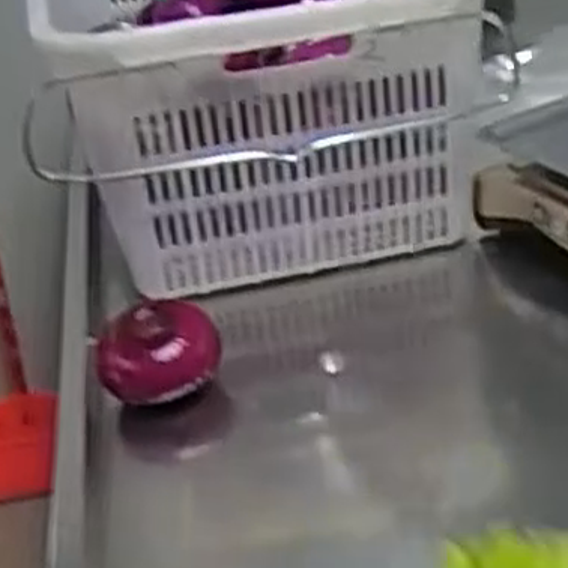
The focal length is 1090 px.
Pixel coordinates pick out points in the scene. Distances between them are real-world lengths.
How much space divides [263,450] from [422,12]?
1.381 feet

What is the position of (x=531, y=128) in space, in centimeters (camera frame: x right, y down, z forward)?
(26.4, -16.6, 114.7)

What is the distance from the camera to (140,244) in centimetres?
105.0

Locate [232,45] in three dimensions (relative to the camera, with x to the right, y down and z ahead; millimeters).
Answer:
(-43, -198, 899)

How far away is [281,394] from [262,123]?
0.852 ft

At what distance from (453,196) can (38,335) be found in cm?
111.0

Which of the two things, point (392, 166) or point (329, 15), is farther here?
point (392, 166)

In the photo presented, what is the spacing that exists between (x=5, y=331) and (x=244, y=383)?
110.0 cm

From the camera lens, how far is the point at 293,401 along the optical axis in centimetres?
104.6

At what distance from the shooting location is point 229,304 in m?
1.104

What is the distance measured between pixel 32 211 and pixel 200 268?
81.3 cm

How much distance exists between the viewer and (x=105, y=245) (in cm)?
108.9

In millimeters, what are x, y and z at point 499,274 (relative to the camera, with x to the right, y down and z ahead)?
(214, -10, 1075)

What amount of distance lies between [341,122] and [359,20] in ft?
0.341

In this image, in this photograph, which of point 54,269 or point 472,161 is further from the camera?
point 54,269

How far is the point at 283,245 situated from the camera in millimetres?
1077

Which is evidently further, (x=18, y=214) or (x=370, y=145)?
(x=18, y=214)

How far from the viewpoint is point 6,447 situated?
2.033 m

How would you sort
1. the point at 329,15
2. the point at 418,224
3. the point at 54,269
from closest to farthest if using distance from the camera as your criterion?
the point at 329,15 → the point at 418,224 → the point at 54,269

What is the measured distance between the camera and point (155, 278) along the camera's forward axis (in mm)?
1080

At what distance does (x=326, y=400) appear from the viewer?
1.027 m

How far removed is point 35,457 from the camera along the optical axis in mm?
2019

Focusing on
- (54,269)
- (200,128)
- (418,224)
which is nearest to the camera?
(200,128)
